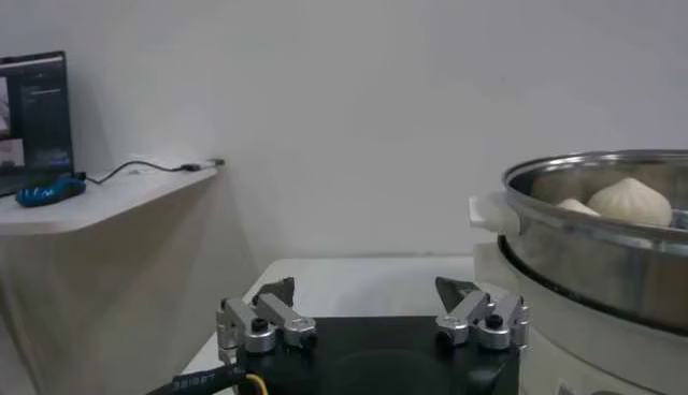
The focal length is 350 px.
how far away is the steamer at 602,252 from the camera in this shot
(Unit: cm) 24.6 centimeters
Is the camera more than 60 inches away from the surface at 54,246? No
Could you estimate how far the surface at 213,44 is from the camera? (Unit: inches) 26.2 inches
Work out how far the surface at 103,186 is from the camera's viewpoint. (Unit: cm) 59.0 centimeters
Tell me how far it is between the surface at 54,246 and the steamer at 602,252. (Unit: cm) 106.2 centimeters
